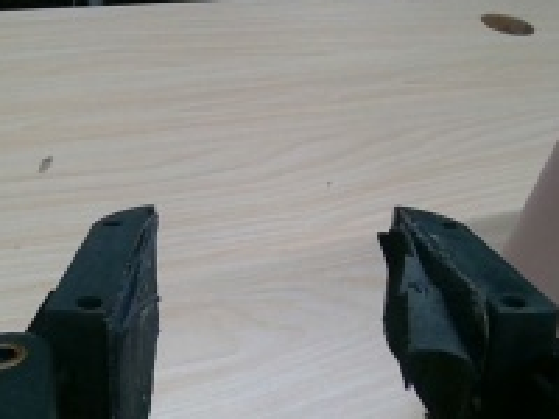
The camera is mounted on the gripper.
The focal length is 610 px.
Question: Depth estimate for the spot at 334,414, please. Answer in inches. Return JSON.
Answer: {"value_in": 9.6}

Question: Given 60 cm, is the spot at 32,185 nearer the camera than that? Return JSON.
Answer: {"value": true}

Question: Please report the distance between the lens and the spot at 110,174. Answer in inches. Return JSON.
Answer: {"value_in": 13.3}

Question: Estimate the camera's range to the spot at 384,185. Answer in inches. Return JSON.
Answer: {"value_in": 14.5}

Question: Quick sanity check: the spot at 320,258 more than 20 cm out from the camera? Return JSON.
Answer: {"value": true}

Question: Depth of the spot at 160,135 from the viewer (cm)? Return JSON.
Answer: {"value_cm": 37.4}

